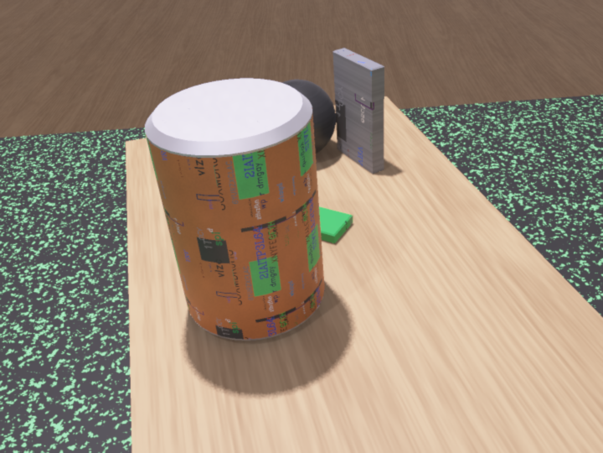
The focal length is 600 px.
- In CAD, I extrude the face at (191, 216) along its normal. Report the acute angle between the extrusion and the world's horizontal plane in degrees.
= 0
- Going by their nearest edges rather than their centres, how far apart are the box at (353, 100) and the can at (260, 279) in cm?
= 10.5
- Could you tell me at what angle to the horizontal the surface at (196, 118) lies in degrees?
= 0
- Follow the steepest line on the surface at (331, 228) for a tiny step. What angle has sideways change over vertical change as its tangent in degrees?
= 89
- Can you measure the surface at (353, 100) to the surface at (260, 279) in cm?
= 18.5
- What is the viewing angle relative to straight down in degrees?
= 55
